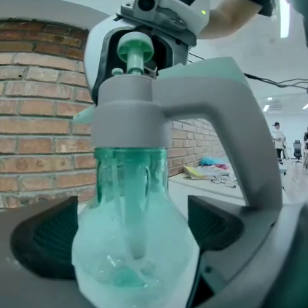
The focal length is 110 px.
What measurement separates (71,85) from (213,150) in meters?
1.491

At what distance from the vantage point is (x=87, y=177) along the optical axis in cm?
33.8

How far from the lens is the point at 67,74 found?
249 mm

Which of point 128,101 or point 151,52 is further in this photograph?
point 151,52

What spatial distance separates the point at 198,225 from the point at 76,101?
1.394 feet

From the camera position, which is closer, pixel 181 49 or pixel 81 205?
pixel 181 49

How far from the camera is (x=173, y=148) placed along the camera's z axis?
68.5 cm

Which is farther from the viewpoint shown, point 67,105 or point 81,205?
point 81,205

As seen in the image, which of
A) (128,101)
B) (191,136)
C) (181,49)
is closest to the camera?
(128,101)

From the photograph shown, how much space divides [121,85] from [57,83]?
0.379 meters

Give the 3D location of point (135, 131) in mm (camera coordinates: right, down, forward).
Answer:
(-11, -14, 65)

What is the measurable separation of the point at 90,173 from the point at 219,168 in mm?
840

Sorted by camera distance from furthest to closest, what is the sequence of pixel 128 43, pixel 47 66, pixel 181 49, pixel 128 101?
1. pixel 47 66
2. pixel 181 49
3. pixel 128 43
4. pixel 128 101

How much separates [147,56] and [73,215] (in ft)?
0.585

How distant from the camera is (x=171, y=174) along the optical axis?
694mm

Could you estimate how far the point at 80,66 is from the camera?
0.894 feet

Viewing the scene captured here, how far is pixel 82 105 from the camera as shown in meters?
0.304

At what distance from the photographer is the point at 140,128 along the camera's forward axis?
0.065 metres

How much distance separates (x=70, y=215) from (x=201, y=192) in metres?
0.519

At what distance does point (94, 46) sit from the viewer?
81mm

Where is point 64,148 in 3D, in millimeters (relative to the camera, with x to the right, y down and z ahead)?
(-278, -11, 277)

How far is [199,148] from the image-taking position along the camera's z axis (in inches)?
39.64

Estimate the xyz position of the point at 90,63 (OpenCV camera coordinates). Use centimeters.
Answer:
(-6.6, -9.9, 8.4)
